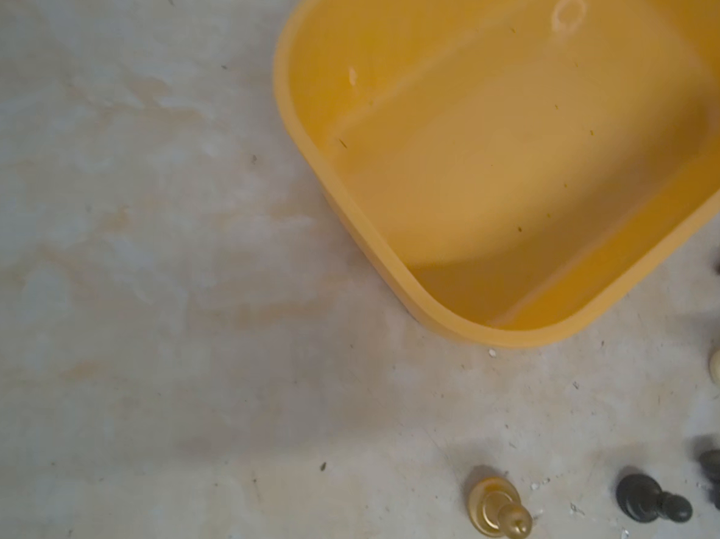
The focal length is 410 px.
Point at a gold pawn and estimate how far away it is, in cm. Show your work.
Position in the image: (499, 510)
Opposite edges: (473, 525), (520, 499)
Apparent size = √((520 - 473)² + (525 - 499)²) = 54 px
Real size ≈ 2.4 cm
Depth = focal length · real size / apparent size = 410 · 2.4 / 54 = 18.2 cm
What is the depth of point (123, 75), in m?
0.224
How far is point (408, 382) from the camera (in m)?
0.202
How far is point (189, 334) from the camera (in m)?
0.200
